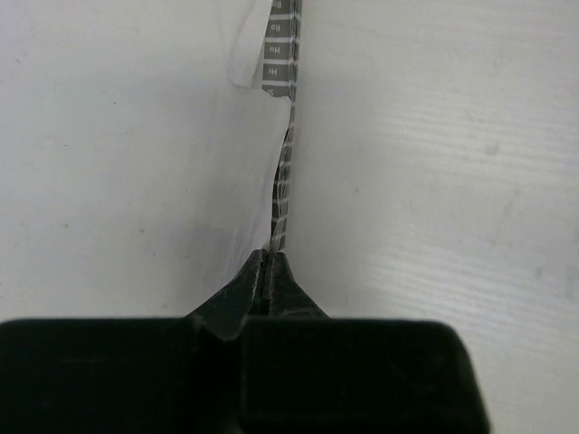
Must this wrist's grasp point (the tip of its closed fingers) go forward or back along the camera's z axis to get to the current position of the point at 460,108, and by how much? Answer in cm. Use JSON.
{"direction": "back", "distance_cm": 2.0}

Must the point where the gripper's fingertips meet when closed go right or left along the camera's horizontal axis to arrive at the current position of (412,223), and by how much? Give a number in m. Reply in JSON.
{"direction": "right", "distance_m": 0.057}

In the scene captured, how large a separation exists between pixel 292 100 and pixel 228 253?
70mm

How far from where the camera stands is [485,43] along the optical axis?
0.124 metres

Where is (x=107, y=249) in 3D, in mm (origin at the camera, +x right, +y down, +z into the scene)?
(-85, 14, 171)

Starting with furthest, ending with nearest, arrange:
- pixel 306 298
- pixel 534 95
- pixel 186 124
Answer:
1. pixel 186 124
2. pixel 534 95
3. pixel 306 298

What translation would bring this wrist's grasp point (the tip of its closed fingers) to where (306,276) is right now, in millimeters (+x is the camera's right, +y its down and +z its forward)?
(16, 8, 6)

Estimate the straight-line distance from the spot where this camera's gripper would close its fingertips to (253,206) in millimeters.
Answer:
24

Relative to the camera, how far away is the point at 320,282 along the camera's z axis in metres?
0.155

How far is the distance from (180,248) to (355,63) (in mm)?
107

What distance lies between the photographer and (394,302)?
0.151 m

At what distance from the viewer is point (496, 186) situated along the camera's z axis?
5.25 inches

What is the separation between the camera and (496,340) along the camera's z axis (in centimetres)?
14.6

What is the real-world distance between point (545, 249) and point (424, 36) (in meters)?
0.092

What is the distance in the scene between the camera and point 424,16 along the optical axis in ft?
0.411

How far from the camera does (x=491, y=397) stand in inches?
5.98

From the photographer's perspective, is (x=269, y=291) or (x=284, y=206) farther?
(x=284, y=206)

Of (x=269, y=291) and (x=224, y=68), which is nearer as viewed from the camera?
(x=269, y=291)

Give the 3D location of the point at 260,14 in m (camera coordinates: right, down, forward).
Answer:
(-0.009, -0.078, 0.133)

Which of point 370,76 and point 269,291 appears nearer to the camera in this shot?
point 269,291

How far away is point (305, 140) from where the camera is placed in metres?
0.142

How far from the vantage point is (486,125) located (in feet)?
0.424

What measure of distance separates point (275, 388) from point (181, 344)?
0.035ft

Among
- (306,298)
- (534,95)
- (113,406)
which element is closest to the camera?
(113,406)

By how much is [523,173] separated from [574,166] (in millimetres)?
16

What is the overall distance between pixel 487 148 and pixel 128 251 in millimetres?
160

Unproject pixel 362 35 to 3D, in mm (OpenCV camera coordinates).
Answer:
(29, -68, 130)
